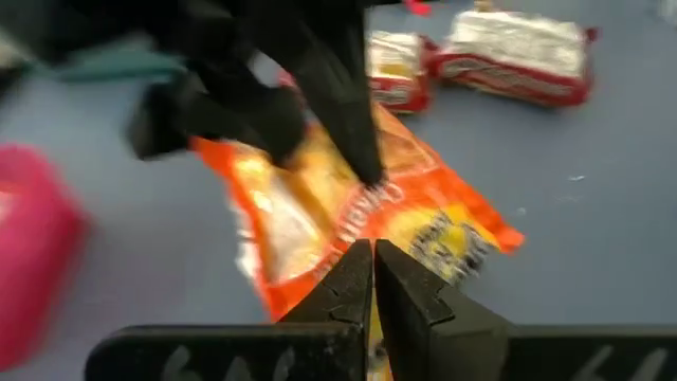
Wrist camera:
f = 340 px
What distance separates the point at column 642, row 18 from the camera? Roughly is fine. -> 36 centimeters.
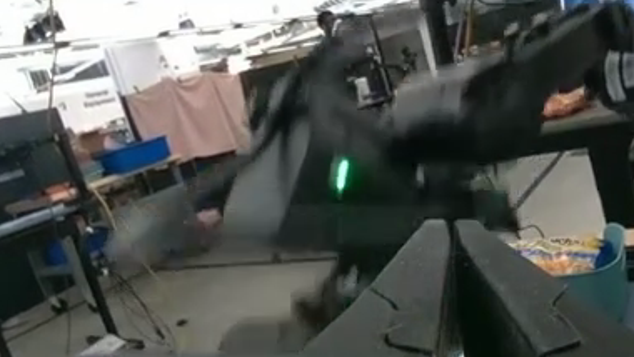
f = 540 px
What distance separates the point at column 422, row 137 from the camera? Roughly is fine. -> 27 centimeters.
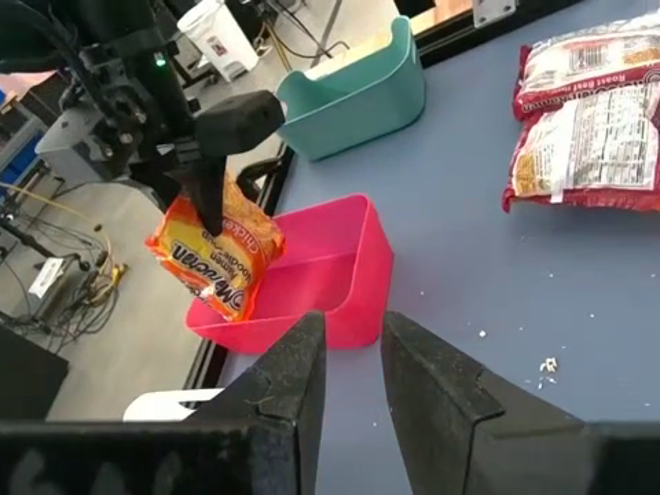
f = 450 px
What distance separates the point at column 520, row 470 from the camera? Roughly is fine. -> 5 centimeters.
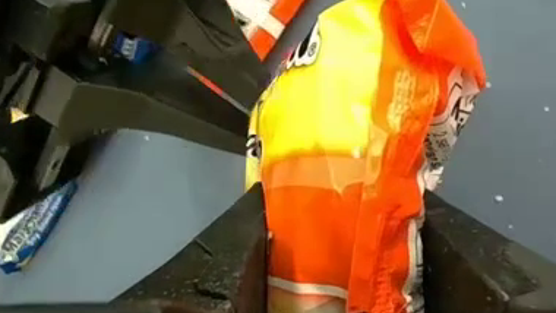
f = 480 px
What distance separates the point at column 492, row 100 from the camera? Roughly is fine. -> 16 centimeters.
